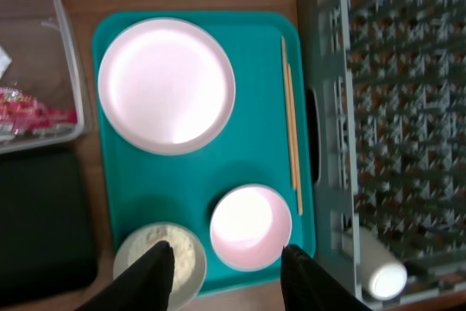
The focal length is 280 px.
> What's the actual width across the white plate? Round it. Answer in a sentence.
It's about 19 centimetres across.
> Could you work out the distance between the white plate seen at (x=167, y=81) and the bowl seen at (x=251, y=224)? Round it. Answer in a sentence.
The distance is about 24 centimetres.
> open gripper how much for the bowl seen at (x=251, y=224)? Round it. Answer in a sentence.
I'd estimate 12 centimetres.
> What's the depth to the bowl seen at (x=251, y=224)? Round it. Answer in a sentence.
It's about 42 centimetres away.
